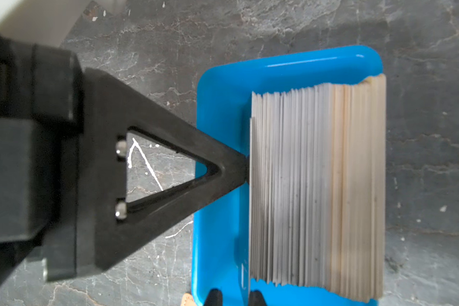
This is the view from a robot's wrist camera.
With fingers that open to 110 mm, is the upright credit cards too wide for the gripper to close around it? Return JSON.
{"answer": false}
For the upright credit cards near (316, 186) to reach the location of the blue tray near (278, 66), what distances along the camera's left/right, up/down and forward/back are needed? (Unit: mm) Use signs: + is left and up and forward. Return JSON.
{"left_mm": 14, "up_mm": 57, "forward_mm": 17}
